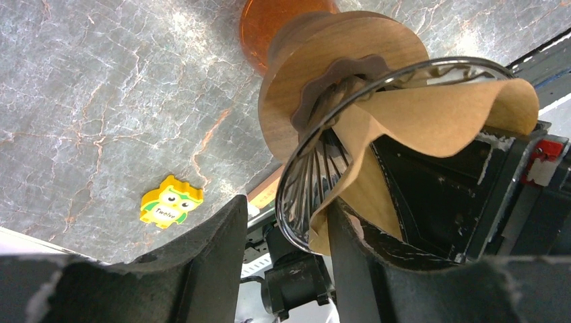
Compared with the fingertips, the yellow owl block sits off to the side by 14.3 cm to the left.
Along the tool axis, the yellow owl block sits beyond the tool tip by 10.2 cm.
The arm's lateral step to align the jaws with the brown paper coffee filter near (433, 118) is 4.0 cm to the right.
